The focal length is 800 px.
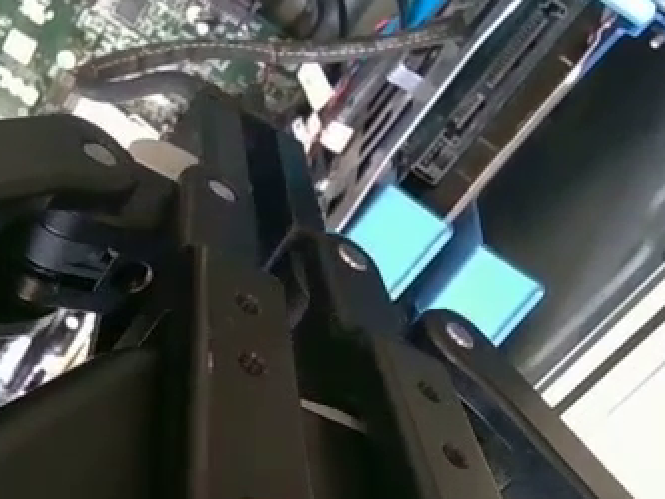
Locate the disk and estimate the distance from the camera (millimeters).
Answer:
(443, 261), 231 millimeters

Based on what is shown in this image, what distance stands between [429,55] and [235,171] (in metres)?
0.125

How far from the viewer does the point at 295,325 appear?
11.8cm

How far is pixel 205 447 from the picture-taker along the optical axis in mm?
70

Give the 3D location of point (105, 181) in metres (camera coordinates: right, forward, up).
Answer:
(-0.031, 0.106, 0.009)

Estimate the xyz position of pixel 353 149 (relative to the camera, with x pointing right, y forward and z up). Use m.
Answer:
(0.007, 0.270, 0.034)

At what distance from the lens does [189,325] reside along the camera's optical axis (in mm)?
86

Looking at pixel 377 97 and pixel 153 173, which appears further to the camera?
pixel 377 97

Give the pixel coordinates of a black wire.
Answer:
(265, 57)

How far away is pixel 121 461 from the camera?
74 millimetres

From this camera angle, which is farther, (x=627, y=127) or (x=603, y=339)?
(x=627, y=127)

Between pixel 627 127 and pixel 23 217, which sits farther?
pixel 627 127

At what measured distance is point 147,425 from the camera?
7.9 cm

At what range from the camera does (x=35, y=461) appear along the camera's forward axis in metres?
0.069

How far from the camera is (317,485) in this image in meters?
0.084

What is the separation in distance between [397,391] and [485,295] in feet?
0.439

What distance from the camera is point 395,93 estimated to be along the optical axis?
25.7cm

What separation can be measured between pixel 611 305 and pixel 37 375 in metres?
0.306
